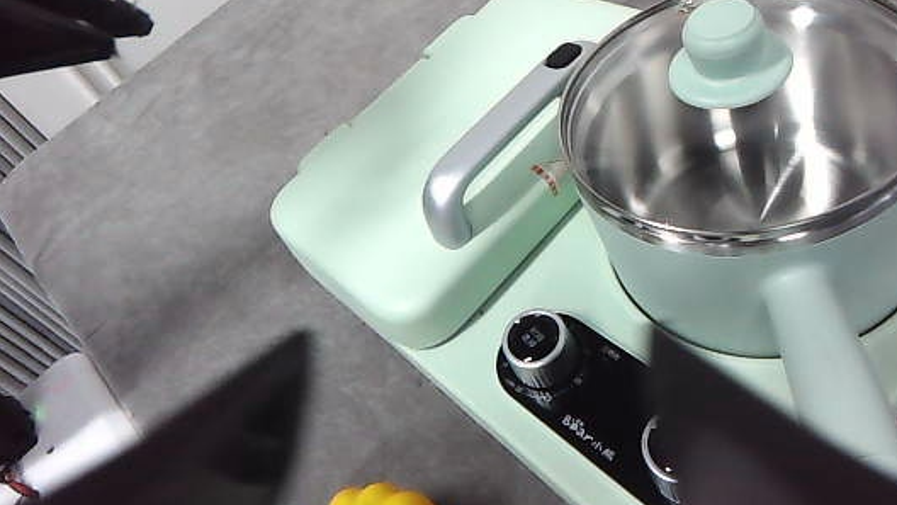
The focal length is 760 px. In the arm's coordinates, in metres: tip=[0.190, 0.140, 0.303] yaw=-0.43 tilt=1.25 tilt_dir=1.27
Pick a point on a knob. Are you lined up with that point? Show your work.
Knob: pixel (541, 349)
Spot straight below the gripper: below the image
Error right in the image ≈ -0.043 m
Error up in the image ≈ 0.145 m
Image right, in the arm's axes = (cos(yaw), sin(yaw)) = (cos(-0.43), sin(-0.43)) = (0.909, -0.417)
Image up, in the arm's axes = (-sin(yaw), cos(yaw)) = (0.417, 0.909)
Move = error right * image right + error up * image up = -0.043 * (0.909, -0.417) + 0.145 * (0.417, 0.909) = (0.021, 0.150) m
Target = tip + move = (0.190, 0.140) + (0.021, 0.150) = (0.211, 0.290) m
Length of the move = sqrt(0.021^2 + 0.150^2) = 0.151 m
Lined up (within 0.02 m)? 0.151 >= 0.02, so no
